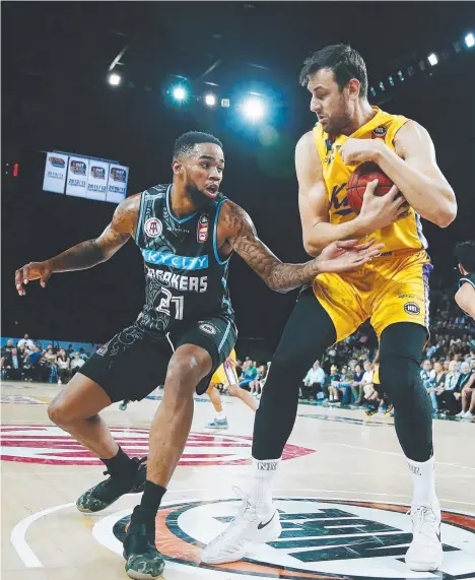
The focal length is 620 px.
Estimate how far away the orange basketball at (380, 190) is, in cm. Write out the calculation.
Endpoints: (349, 204), (388, 177)
True size ≈ 19.4 cm
Size in the image = √((388 - 349)² + (204 - 177)²) = 47 px
Depth = focal length · true size / size in the image = 620 · 19.4 / 47 = 255.9 cm
